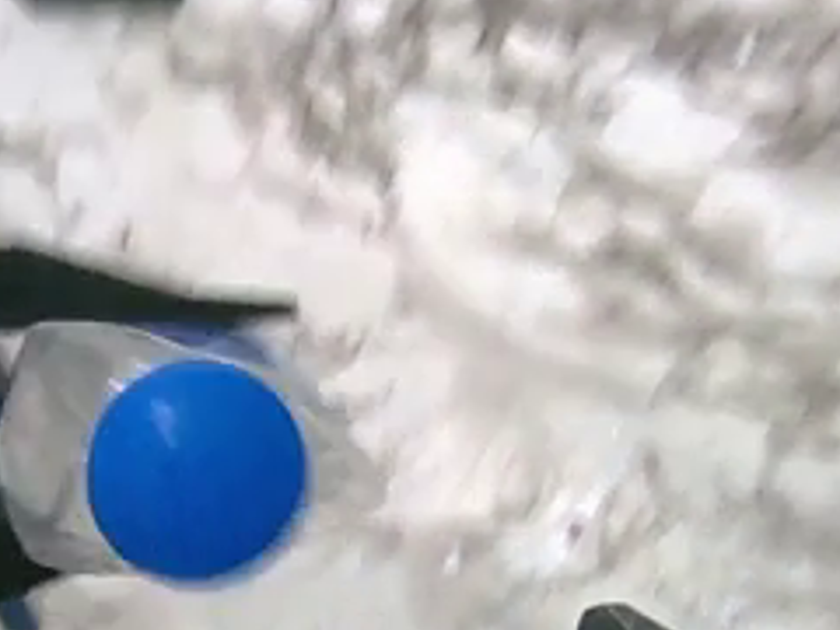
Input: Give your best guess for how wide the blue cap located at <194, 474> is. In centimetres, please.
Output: 3.0 centimetres
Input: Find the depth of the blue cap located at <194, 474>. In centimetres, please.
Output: 17.7 centimetres
